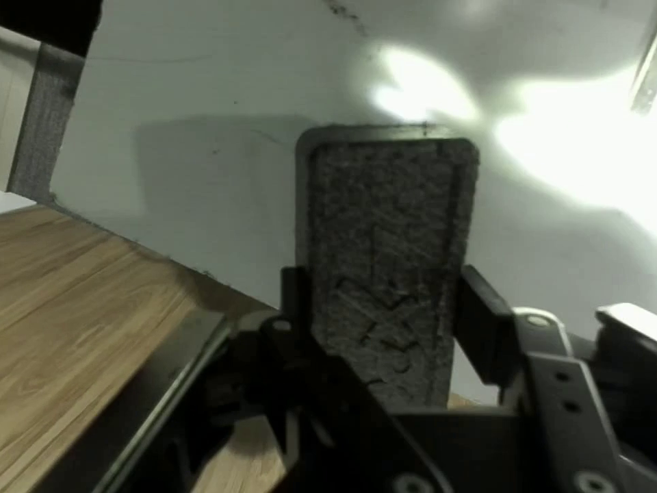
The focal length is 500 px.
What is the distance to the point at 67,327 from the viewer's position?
803 mm

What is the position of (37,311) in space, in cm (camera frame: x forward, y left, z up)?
(81.4, 48.9, -11.0)

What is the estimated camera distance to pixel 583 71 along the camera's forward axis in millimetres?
200

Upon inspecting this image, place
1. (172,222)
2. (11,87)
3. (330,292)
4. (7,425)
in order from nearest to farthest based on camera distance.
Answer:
(330,292) → (172,222) → (7,425) → (11,87)

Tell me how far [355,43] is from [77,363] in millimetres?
697

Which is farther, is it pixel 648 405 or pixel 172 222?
pixel 172 222

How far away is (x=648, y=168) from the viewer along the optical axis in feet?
0.68

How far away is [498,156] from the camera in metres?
0.21

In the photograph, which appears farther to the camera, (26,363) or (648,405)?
(26,363)

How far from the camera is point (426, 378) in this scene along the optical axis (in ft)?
0.56

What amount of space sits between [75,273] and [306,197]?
98.4 cm

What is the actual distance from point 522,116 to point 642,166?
5.1cm

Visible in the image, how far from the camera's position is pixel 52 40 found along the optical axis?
26.0 centimetres

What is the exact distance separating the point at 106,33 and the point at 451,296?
178 mm

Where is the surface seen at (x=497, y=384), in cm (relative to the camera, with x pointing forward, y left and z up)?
(13.7, -4.4, -3.7)

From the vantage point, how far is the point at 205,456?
111mm

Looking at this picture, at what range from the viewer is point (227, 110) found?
21.2 centimetres

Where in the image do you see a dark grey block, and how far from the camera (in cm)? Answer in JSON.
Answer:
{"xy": [387, 205], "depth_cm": 15.0}
